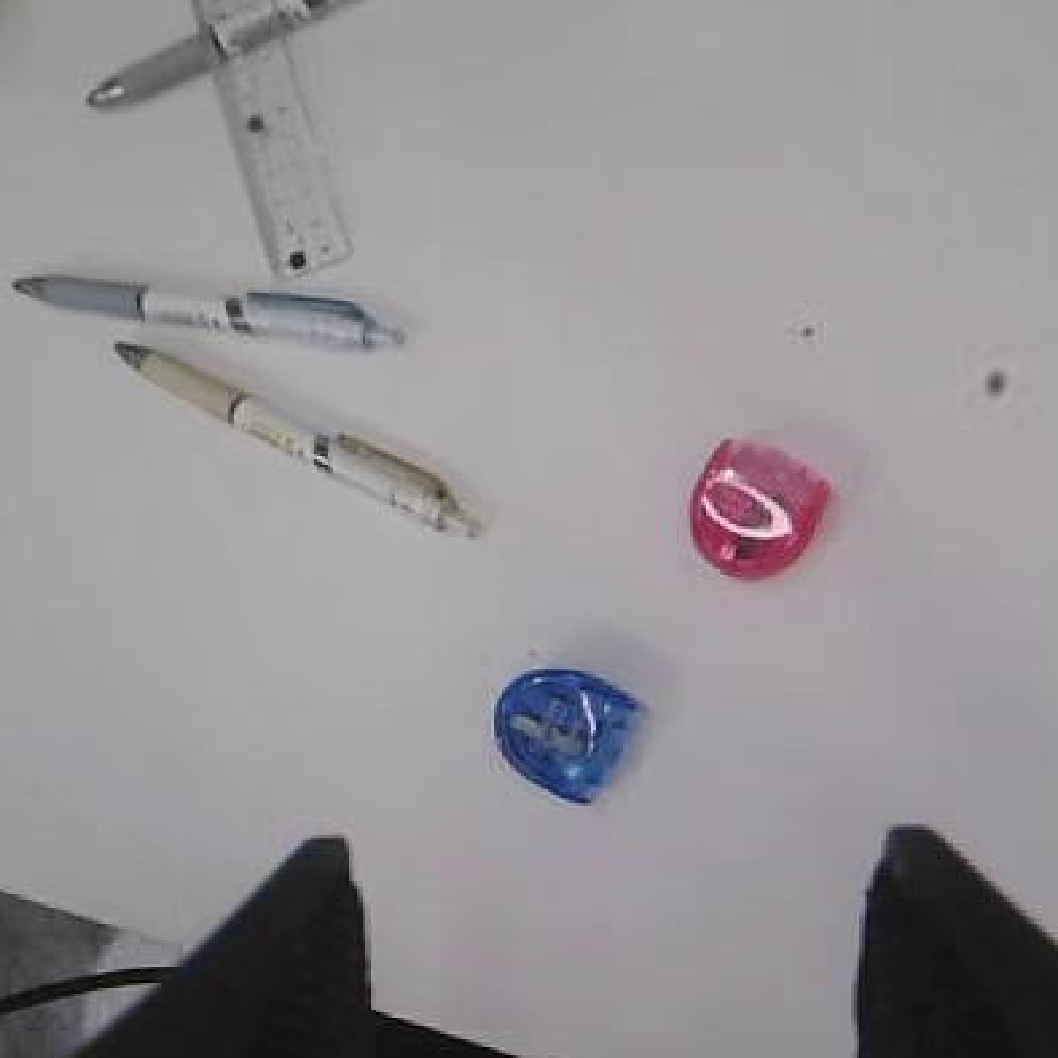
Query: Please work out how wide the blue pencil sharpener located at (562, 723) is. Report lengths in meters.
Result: 0.04 meters
